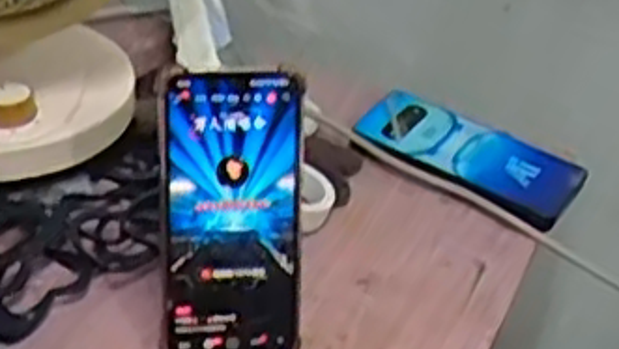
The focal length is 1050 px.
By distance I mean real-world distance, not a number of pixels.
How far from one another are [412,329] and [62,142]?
247 mm

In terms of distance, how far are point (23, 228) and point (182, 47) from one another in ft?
0.643

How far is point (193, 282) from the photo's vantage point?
0.576 meters

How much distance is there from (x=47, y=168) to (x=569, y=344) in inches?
27.04

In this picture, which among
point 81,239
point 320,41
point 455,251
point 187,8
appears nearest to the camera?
point 81,239

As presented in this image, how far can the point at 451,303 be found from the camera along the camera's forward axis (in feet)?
2.190

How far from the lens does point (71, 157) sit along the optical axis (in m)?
0.662

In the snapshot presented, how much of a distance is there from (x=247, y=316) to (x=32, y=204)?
0.569 feet

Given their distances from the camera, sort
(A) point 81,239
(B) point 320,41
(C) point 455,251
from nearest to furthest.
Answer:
(A) point 81,239 < (C) point 455,251 < (B) point 320,41

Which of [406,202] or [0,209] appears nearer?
[0,209]

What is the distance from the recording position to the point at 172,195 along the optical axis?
56.5cm

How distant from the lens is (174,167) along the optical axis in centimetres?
56.0

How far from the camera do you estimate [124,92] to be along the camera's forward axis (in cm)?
72.0

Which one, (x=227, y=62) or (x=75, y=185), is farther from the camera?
(x=227, y=62)

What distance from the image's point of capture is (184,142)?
55.8 centimetres

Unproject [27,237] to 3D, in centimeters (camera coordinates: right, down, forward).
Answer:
(-17.8, 4.0, 65.0)

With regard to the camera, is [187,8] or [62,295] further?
[187,8]

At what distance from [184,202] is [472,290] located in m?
0.214

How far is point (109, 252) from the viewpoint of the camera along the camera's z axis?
2.111 feet

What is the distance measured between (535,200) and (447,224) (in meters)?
0.080

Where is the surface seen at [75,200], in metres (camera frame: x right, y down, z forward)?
(-0.153, 0.017, 0.676)

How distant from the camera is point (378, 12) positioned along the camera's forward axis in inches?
43.01

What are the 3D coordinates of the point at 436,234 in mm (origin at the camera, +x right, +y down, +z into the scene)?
(86, 41, 723)
